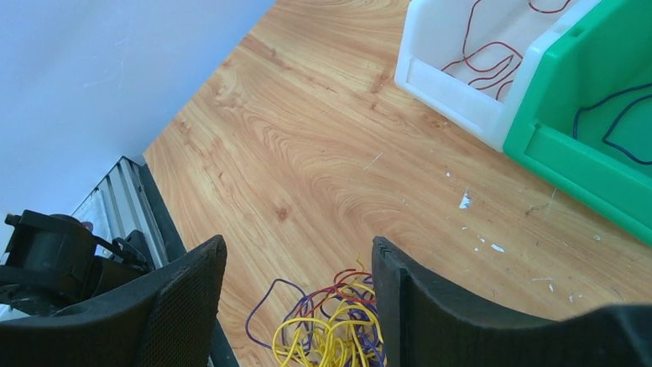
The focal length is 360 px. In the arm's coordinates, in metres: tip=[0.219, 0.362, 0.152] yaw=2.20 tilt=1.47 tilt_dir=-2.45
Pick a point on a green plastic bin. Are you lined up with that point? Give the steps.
Green plastic bin: pixel (609, 56)
Going straight down, the gripper lands at: (410, 323)
Offset right in the picture: about 0.157 m
Offset up in the picture: about 0.121 m
Picture right, in the arm's axes = (cos(yaw), sin(yaw)) = (cos(2.20), sin(2.20)) = (-0.589, 0.808)
Picture up, in the arm's axes = (-sin(yaw), cos(yaw)) = (-0.808, -0.589)
Move = offset right * picture right + offset up * picture up = 0.157 * (-0.589, 0.808) + 0.121 * (-0.808, -0.589) = (-0.190, 0.056) m
Goal = tip + move = (0.219, 0.362) + (-0.190, 0.056) = (0.029, 0.418) m
Distance to move = sqrt((-0.190)^2 + 0.056^2) = 0.198 m
Lined up (within 0.02 m)? 0.198 >= 0.02, so no
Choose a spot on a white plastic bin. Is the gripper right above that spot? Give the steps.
White plastic bin: pixel (506, 23)
Going straight down, the gripper lands at: (410, 323)
Offset right in the picture: about 0.127 m
Offset up in the picture: about 0.234 m
Picture right, in the arm's axes = (cos(yaw), sin(yaw)) = (cos(2.20), sin(2.20)) = (-0.589, 0.808)
Picture up, in the arm's axes = (-sin(yaw), cos(yaw)) = (-0.808, -0.589)
Move = offset right * picture right + offset up * picture up = 0.127 * (-0.589, 0.808) + 0.234 * (-0.808, -0.589) = (-0.264, -0.035) m
Goal = tip + move = (0.219, 0.362) + (-0.264, -0.035) = (-0.045, 0.327) m
Distance to move = sqrt((-0.264)^2 + (-0.035)^2) = 0.266 m
Lined up (within 0.02 m)? 0.266 >= 0.02, so no
